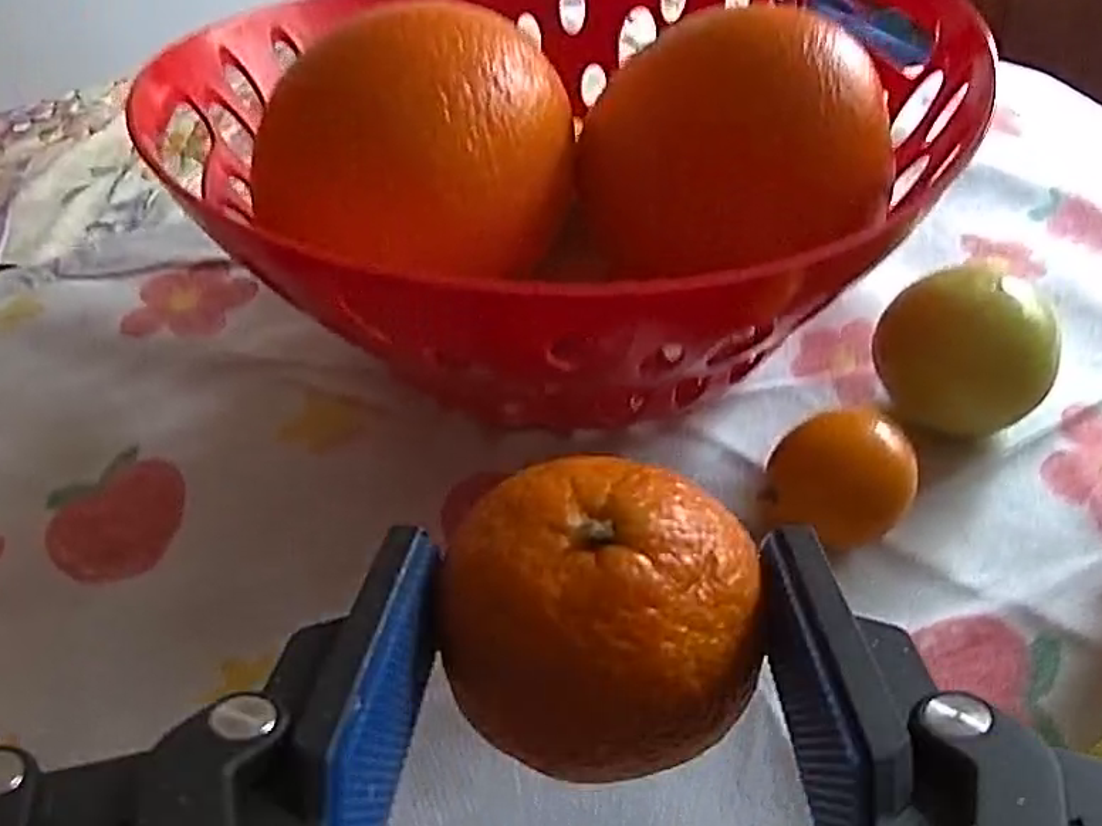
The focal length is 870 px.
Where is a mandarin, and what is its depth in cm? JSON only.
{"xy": [736, 142], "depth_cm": 20.1}
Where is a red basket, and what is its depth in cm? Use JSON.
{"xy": [523, 354], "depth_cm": 18.2}
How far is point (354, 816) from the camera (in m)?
0.072
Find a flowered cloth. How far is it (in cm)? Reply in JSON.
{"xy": [57, 508], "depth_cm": 22.8}
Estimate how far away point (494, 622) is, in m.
0.099
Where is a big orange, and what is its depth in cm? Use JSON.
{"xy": [419, 129], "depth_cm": 18.0}
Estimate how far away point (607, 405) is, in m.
0.224
